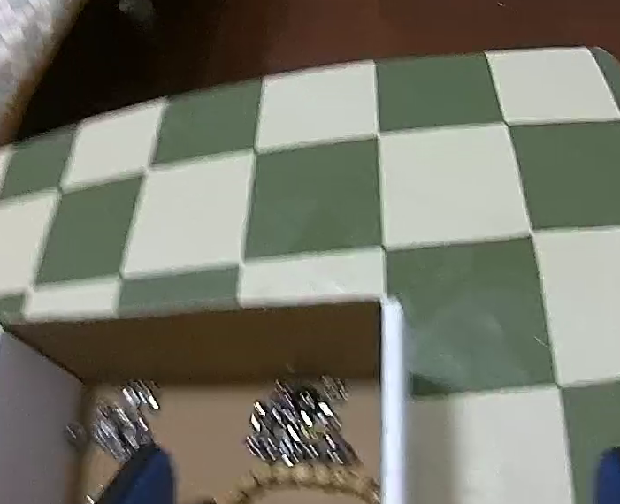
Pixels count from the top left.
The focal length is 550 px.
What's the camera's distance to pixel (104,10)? 144.0 centimeters
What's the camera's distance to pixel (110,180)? 34.7 centimeters
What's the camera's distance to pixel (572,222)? 25.2 centimeters
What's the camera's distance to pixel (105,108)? 115.0 centimeters
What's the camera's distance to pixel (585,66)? 31.1 centimeters
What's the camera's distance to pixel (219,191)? 31.6 centimeters
